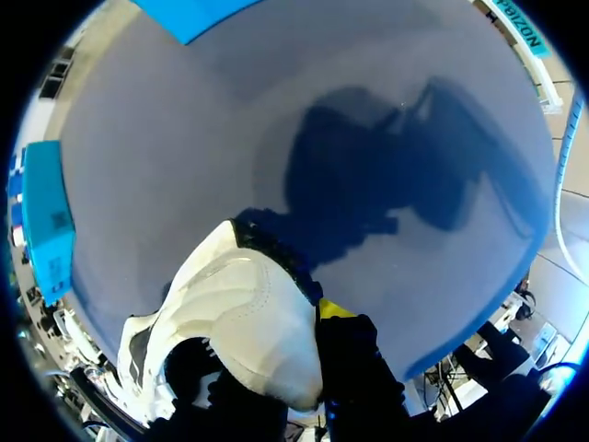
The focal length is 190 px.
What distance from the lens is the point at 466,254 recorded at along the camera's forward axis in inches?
7.30

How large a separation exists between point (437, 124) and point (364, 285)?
191mm

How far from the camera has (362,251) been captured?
18.1 centimetres

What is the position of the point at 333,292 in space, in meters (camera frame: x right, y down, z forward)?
(0.027, 0.068, 0.191)

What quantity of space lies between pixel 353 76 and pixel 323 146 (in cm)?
8.2

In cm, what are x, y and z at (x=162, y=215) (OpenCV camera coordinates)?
(-16.0, -1.3, 17.0)

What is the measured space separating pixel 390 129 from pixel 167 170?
0.227m

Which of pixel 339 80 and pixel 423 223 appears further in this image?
pixel 423 223

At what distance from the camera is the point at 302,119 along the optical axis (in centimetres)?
15.2

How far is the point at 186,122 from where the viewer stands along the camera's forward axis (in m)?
0.148

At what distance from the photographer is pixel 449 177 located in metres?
0.163

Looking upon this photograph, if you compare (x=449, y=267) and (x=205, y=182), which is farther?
(x=449, y=267)

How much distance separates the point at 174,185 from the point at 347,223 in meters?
0.179

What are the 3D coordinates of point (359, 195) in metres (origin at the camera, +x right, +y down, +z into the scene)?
(0.047, -0.028, 0.169)

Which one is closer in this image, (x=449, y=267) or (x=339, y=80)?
(x=339, y=80)

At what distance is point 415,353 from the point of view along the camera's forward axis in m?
0.225

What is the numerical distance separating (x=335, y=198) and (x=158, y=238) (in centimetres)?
20.1

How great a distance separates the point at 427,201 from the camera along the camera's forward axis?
170 millimetres

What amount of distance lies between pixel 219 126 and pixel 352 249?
173 mm

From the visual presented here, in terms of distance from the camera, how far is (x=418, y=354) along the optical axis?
0.228 m

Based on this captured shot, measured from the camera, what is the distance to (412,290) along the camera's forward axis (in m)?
0.194
